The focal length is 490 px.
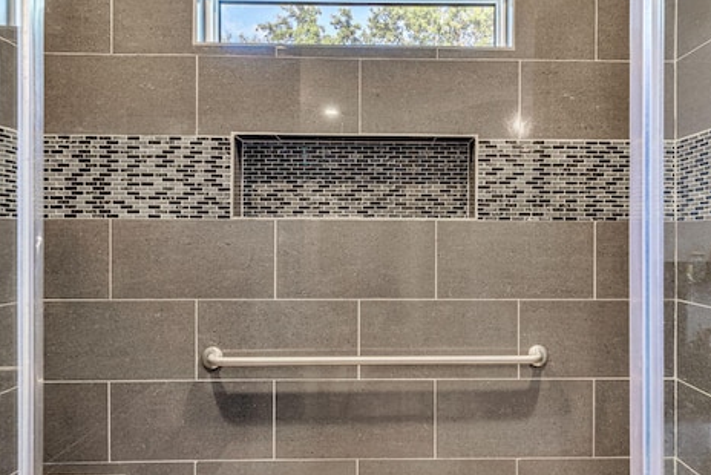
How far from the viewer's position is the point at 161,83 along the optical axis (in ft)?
4.50

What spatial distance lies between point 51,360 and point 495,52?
1.49 m

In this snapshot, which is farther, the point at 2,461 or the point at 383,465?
the point at 383,465

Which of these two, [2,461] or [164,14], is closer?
[2,461]

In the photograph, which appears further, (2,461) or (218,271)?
(218,271)

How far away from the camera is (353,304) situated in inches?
53.9

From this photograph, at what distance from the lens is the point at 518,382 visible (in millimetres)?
1351

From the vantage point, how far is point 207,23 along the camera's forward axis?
1401 mm

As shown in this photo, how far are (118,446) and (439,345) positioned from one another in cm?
92

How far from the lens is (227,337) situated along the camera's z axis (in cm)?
138

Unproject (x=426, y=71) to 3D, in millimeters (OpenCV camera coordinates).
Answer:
(200, -462, 1338)

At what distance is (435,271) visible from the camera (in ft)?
4.44

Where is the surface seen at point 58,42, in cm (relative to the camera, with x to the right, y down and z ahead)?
(-80, -53, 138)

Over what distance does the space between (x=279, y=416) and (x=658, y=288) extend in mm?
1007

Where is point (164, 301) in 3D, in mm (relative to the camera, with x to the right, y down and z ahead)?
(-520, 174, 1391)

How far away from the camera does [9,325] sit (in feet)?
2.83

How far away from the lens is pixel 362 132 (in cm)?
135

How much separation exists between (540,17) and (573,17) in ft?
0.31

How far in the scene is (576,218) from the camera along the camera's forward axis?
1.34 metres

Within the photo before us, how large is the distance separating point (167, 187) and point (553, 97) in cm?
110

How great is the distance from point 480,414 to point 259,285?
2.34 feet
